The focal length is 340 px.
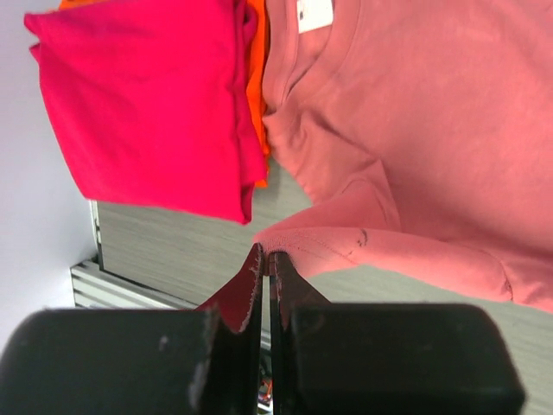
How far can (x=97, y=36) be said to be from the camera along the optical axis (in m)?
0.306

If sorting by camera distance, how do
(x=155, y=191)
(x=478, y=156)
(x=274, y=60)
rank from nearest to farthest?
(x=478, y=156)
(x=274, y=60)
(x=155, y=191)

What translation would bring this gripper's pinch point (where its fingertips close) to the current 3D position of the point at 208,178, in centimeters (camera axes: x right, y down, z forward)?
(-6.0, -4.7, 16.6)

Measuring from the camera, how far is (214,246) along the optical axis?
1.380ft

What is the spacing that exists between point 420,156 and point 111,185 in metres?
0.305

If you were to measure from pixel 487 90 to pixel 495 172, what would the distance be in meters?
0.067

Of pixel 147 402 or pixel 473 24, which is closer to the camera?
pixel 147 402

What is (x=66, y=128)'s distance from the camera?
340mm

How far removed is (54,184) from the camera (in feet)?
1.521

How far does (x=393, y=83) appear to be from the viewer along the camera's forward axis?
28.5 cm

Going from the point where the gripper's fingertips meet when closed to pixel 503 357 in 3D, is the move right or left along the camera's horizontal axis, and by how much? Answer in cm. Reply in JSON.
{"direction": "right", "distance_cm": 2.5}

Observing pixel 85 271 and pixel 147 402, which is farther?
pixel 85 271

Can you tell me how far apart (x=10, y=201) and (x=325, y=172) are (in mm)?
387

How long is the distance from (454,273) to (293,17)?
0.250 metres

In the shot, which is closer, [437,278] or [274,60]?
[437,278]

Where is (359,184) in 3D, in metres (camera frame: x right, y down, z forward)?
(0.073, -0.022, 0.303)

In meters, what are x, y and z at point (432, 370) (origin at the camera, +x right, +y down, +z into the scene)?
(0.014, 0.015, 0.031)

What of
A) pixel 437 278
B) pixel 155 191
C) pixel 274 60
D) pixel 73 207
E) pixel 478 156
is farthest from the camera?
pixel 73 207

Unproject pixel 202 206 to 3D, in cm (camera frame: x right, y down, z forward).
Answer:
(-7.2, -0.3, 32.9)

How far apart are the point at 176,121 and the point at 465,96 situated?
0.805ft

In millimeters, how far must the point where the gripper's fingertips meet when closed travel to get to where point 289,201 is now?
215

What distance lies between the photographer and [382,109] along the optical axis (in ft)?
0.966

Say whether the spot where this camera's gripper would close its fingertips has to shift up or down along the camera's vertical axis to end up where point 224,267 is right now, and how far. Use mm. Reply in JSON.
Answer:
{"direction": "down", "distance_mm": 55}

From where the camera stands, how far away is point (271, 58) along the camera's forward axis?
30.6cm

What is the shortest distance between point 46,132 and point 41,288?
23.0 cm

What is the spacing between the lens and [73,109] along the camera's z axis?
13.10 inches

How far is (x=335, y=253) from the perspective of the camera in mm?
181
